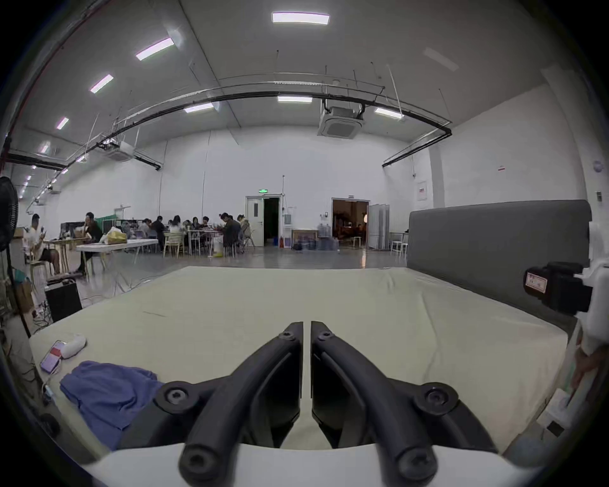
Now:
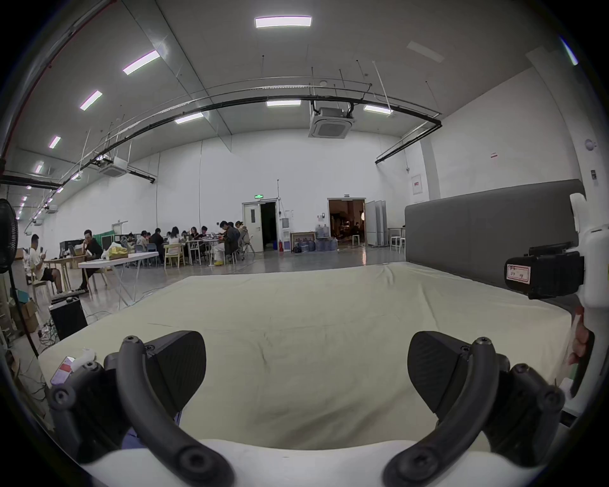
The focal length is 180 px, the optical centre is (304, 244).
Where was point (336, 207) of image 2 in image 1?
[340, 207]
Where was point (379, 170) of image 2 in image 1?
[385, 174]
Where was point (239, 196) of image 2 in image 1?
[242, 189]
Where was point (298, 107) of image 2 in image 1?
[309, 104]
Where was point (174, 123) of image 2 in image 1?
[184, 112]
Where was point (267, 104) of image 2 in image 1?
[278, 99]
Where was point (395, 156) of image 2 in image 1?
[402, 161]
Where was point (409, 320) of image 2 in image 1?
[407, 328]
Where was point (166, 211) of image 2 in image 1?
[169, 199]
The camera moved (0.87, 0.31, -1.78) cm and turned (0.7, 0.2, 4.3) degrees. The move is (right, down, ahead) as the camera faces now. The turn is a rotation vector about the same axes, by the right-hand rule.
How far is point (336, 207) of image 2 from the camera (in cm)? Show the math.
Same point in image 1: (340, 207)
Lens distortion: small
With the camera's turn undone = (340, 207) rotated by (-0.7, -0.2, -4.3) degrees = (336, 207)
Disparity in x = 336 - 336 = 0 px, too small to triangulate
Estimated depth ≈ 777.3 cm
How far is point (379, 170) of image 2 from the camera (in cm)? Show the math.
Same point in image 1: (385, 174)
Lens distortion: too large to triangulate
Estimated depth ≈ 735.7 cm
